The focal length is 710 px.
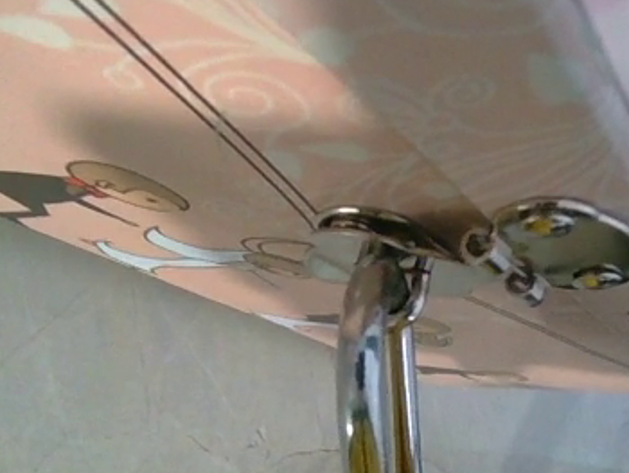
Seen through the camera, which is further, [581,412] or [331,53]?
[581,412]

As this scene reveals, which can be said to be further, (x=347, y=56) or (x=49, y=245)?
(x=49, y=245)

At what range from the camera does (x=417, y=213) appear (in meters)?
0.068

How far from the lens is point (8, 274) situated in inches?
4.49

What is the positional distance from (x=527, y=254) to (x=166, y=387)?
0.086m

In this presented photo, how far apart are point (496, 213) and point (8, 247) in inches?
3.19

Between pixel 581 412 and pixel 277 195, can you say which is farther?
pixel 581 412

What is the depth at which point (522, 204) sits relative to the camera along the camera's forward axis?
6.2 cm

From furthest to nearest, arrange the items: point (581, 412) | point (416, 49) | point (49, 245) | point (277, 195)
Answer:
point (581, 412)
point (49, 245)
point (277, 195)
point (416, 49)

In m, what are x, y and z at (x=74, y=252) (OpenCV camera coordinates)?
(-0.040, 0.003, 0.123)

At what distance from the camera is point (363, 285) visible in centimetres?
6.9

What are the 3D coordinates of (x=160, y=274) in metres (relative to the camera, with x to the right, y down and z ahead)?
(-0.025, 0.006, 0.120)

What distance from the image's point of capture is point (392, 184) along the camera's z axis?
2.48 inches

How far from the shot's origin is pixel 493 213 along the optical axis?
65mm

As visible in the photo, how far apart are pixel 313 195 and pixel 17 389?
71 millimetres

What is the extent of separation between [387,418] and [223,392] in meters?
0.090

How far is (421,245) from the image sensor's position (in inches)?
2.78

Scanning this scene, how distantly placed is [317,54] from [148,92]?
16 millimetres

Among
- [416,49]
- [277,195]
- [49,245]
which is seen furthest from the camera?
[49,245]

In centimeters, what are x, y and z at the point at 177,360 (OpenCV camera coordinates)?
(-2.6, 2.4, 13.9)

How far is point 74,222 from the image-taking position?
0.326 ft

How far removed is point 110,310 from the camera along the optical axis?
0.420 ft

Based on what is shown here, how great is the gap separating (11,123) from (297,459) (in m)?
0.117
